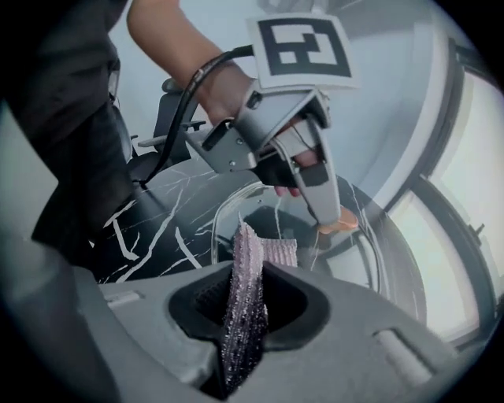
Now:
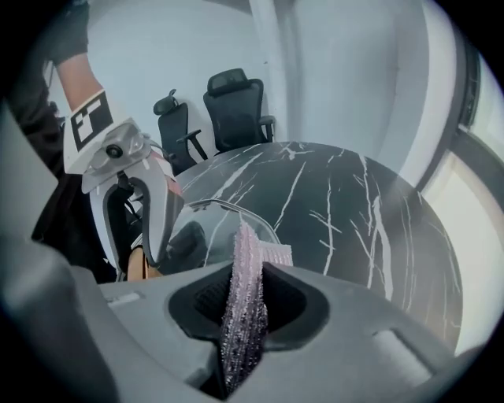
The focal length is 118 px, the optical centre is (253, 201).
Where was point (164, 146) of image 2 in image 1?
[160, 124]
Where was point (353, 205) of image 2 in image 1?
[352, 209]
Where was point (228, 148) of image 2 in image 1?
hidden
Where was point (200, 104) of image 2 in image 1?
hidden
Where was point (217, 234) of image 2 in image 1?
[279, 212]
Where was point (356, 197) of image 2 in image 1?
[352, 205]
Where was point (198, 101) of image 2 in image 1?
hidden
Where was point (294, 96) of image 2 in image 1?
hidden
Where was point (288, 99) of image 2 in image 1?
hidden
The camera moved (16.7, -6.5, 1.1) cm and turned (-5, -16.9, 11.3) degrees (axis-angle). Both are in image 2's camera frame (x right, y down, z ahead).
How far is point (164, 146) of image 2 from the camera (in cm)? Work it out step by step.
Same point in image 1: (160, 124)
Lens distortion: too large to triangulate
Estimated depth ≈ 94.5 cm
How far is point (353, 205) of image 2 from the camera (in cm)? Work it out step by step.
Same point in image 1: (352, 209)
Lens distortion: too large to triangulate
Estimated depth ≈ 17.1 cm
